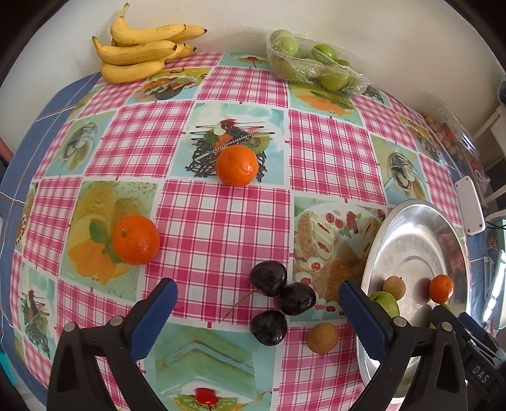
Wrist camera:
- Teleop here, how wide is the tangerine located at 236,167 so I can set the jaws? Measure in mm.
= 36
- For the tangerine located at 236,167 and the steel bowl located at 417,246, which is farther from the camera?
= steel bowl
